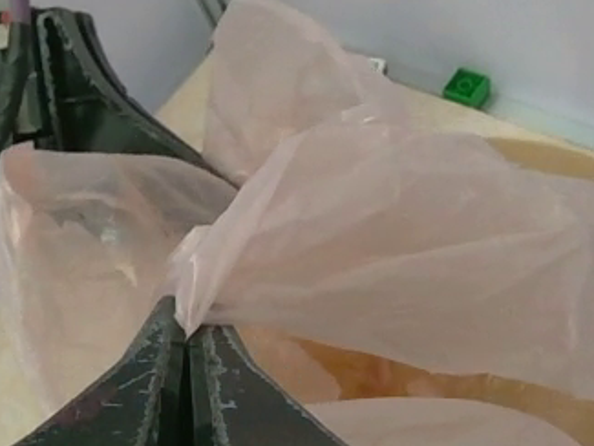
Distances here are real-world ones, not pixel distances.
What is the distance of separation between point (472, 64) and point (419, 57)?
0.06m

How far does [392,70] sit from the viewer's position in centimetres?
81.8

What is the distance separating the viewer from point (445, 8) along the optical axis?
0.72 metres

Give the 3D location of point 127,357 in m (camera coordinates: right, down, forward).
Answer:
(-0.024, 0.019, 0.108)

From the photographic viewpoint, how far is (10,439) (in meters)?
0.70

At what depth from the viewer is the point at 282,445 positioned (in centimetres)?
8.2

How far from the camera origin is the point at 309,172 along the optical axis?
0.543 ft

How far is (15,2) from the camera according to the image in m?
0.29

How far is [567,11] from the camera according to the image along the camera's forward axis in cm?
63.7

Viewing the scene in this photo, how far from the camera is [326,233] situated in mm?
163

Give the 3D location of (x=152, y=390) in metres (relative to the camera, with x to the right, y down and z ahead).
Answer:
(-0.018, 0.020, 0.095)

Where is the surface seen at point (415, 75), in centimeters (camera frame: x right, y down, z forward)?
(11.6, -14.7, 80.3)

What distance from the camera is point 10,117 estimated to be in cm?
29.7
